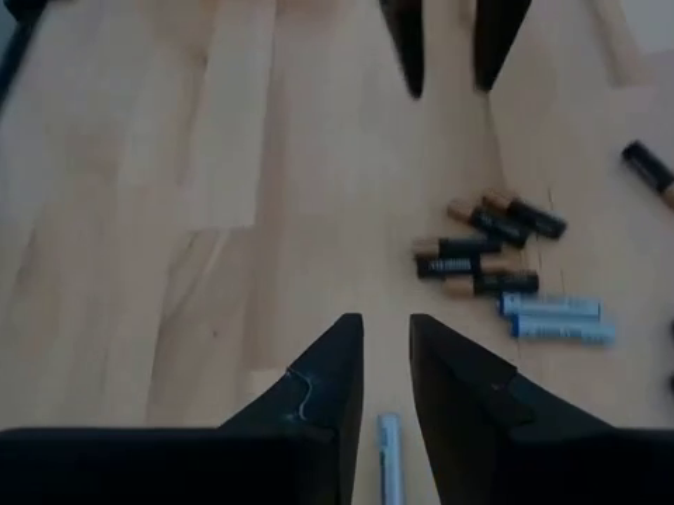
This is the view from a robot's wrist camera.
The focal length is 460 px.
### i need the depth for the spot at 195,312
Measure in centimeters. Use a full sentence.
The estimated depth of the spot at 195,312 from the camera is 23.6 centimeters.

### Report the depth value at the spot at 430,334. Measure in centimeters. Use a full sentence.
From where the picture was taken, the spot at 430,334 is about 9.1 centimeters away.

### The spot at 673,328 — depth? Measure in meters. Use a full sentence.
Looking through the camera, the spot at 673,328 is about 0.202 meters away.

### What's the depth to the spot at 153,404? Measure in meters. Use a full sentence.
From the lens, the spot at 153,404 is about 0.217 meters away.

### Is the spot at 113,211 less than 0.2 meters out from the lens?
Nope

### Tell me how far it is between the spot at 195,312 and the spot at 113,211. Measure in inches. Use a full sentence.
As the crow flies, the spot at 195,312 to the spot at 113,211 is 3.5 inches.

